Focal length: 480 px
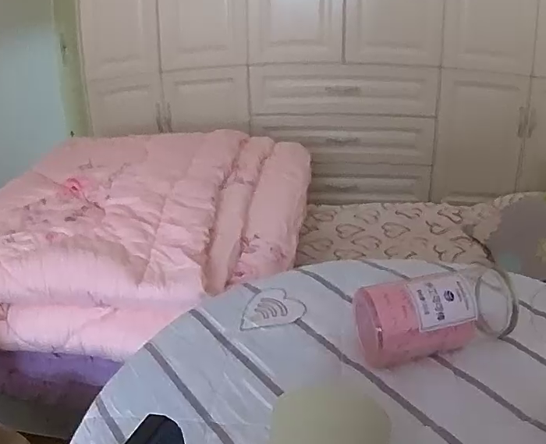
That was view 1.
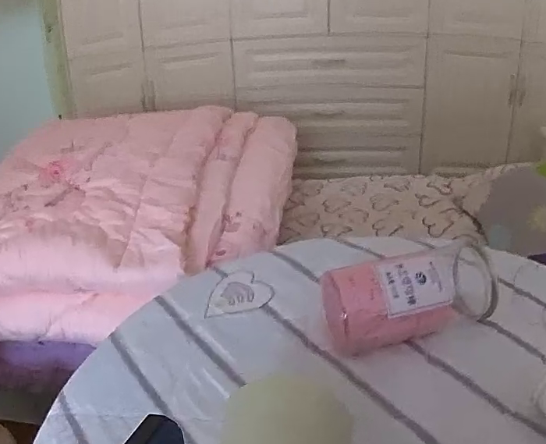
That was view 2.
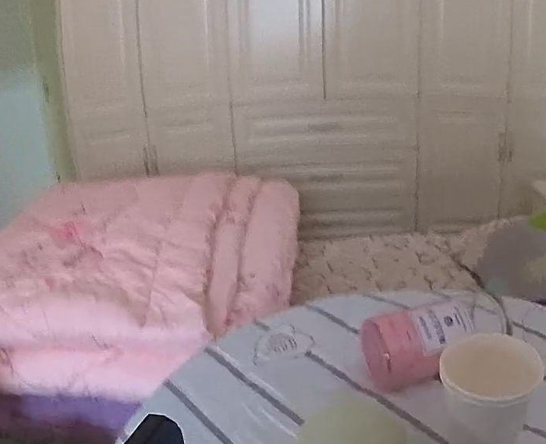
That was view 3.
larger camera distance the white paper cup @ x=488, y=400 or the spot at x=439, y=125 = the spot at x=439, y=125
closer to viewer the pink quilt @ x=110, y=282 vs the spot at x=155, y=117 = the pink quilt @ x=110, y=282
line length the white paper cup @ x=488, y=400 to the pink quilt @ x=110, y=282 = 88.1 centimeters
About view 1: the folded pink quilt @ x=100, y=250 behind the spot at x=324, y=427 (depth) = 66.8 centimeters
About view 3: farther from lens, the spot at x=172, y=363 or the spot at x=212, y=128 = the spot at x=212, y=128
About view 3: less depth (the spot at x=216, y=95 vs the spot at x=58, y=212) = the spot at x=58, y=212
